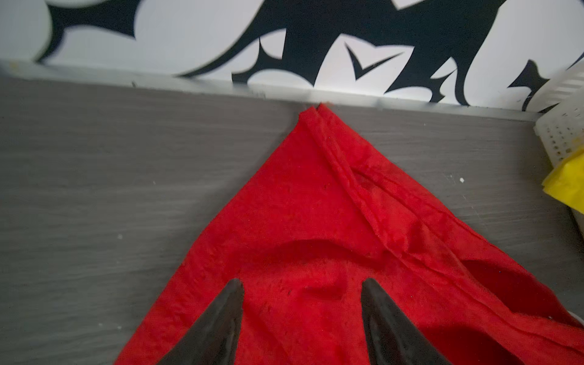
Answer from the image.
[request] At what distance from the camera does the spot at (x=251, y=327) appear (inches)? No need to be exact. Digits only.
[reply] 8
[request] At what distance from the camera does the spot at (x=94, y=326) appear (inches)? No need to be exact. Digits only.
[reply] 7
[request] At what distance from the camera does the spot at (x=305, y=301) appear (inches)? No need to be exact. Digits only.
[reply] 8
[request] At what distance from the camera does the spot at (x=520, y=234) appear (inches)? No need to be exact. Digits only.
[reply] 12
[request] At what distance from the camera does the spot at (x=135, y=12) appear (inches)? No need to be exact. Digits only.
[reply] 8
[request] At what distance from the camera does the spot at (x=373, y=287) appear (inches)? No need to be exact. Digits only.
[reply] 3
